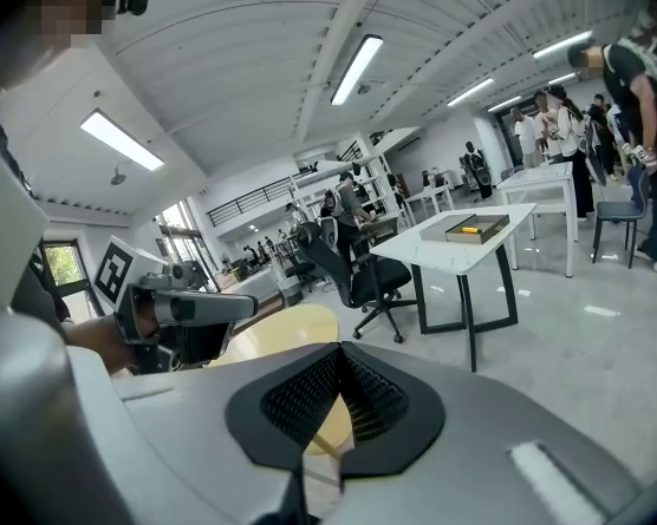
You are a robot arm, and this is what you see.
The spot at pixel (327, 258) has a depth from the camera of 140.3 cm.
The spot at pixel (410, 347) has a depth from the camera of 111.2 cm.
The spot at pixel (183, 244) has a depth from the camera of 525.0 cm.
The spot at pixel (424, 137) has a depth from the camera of 481.9 cm.
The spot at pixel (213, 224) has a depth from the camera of 693.6 cm.
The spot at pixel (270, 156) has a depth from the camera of 322.1 cm.
